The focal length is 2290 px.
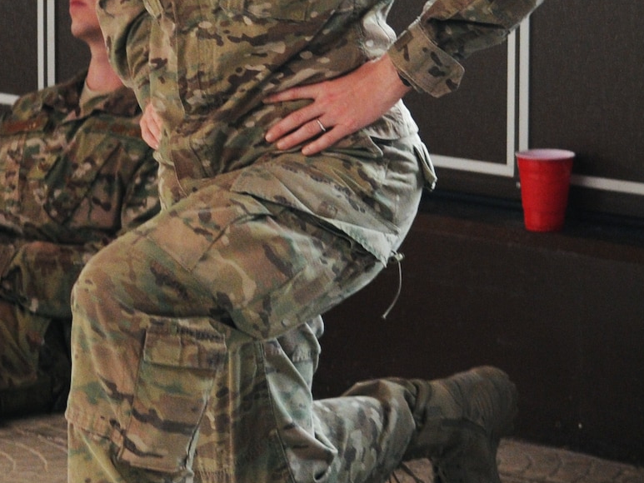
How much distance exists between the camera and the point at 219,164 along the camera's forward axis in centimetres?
363

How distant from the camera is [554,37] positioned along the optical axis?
4.95 meters

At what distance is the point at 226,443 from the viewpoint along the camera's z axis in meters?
3.65

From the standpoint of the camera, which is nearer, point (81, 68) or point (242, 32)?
point (242, 32)

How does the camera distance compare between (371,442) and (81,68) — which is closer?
(371,442)

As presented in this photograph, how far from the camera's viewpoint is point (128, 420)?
3.34 meters

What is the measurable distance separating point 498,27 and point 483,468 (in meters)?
0.98

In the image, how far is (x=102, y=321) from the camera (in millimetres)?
3344

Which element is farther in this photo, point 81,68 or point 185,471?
point 81,68

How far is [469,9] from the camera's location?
3519mm

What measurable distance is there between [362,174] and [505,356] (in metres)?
1.42

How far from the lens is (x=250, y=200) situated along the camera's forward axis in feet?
11.2

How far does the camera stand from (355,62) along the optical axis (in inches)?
142

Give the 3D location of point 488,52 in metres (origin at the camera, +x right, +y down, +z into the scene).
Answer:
(0.36, -0.41, 5.02)

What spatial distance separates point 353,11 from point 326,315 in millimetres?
1627

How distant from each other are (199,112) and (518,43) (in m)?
1.52

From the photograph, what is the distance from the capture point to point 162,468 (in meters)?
3.36

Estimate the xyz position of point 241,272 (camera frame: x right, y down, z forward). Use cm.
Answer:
(-12, 5, 335)

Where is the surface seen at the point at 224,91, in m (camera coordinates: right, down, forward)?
(-0.15, -0.24, 3.60)

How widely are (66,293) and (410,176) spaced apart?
4.35 feet

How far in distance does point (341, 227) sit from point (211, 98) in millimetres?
320
